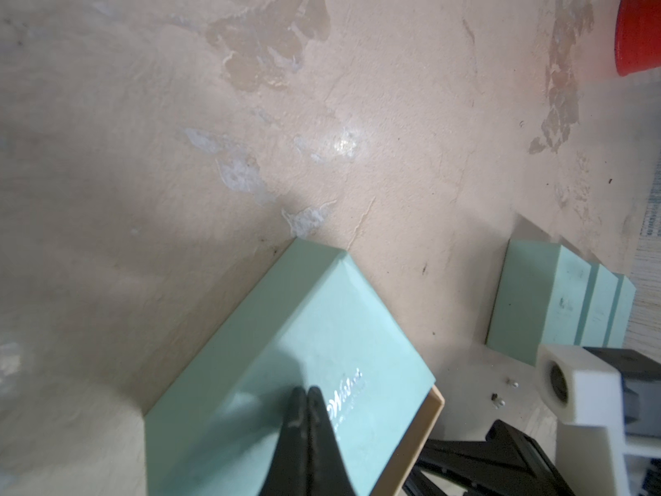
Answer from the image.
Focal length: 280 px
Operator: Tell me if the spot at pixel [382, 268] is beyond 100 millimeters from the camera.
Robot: yes
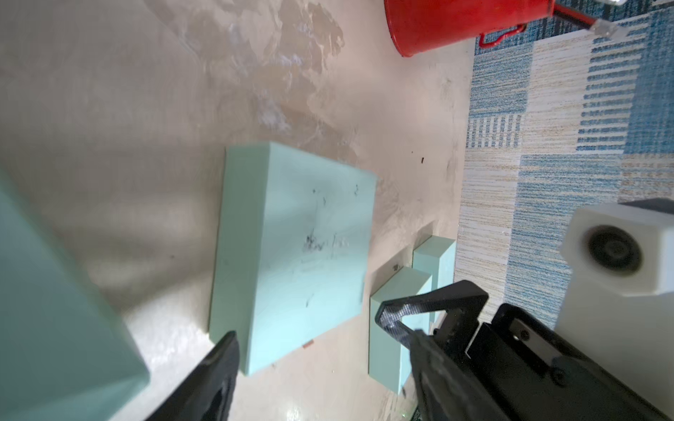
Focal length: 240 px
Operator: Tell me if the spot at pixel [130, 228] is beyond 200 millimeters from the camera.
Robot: no
